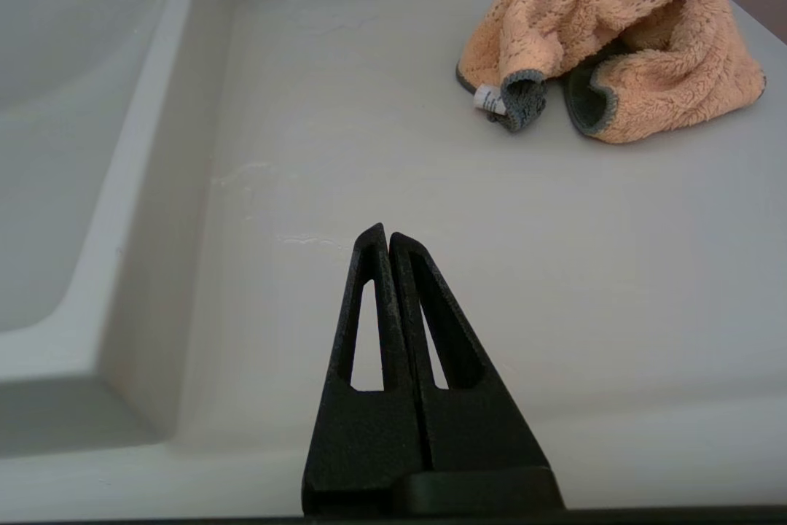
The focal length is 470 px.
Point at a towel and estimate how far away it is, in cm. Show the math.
Location: (618, 65)
Edges: (457, 72), (762, 72)
Apparent size = 762 - 457 = 305 px
Real size ≈ 16.8 cm
Distance from the camera = focal length · real size / apparent size = 470 · 16.8 / 305 = 25.9 cm
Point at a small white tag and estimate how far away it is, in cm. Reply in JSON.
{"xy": [488, 99], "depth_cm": 26.6}
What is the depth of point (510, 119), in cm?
26.8
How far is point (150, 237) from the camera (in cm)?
19.3
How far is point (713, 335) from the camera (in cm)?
19.7
